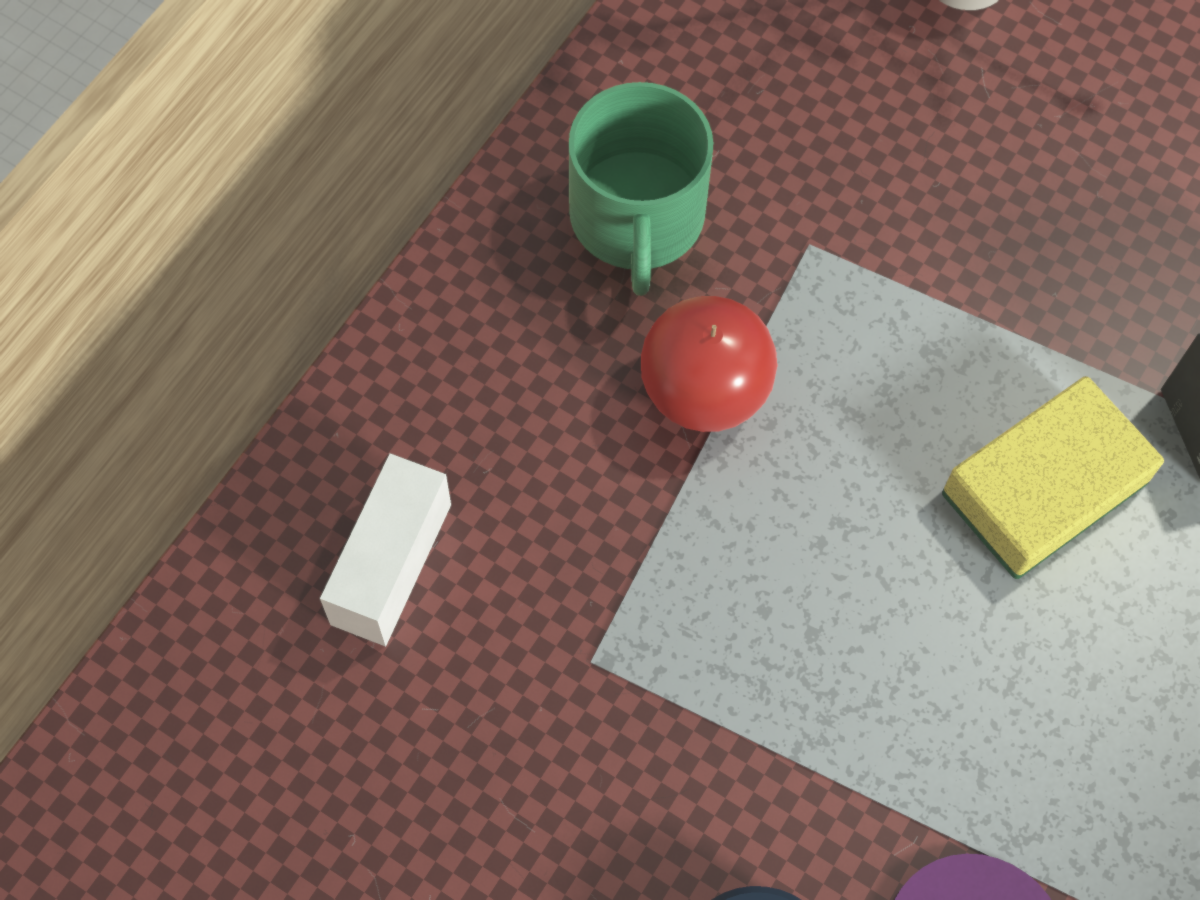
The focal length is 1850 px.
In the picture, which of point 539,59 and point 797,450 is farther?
point 539,59

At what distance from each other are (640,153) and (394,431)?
9.40 inches

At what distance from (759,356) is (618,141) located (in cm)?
19.2

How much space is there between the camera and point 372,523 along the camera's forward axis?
1012 millimetres

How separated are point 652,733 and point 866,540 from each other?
16.7 cm

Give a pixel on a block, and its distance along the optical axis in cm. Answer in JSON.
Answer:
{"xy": [386, 550], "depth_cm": 100.6}

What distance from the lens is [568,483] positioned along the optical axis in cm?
107.2

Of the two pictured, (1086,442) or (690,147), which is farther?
(690,147)

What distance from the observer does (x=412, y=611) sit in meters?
1.04

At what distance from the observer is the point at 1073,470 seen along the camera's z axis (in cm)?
103.9

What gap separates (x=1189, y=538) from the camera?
1.06 metres

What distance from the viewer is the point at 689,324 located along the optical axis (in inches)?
40.70

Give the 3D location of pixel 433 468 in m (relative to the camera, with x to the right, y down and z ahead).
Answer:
(-0.097, 0.011, 1.075)

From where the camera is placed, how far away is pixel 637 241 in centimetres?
106.1

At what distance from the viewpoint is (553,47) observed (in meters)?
1.62

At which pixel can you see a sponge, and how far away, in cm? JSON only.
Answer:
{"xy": [1051, 476], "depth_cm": 103.7}

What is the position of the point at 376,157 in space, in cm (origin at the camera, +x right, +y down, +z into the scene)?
(-17.0, -22.3, 141.0)

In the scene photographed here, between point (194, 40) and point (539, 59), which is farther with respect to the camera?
point (539, 59)

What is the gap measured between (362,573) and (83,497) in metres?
0.35
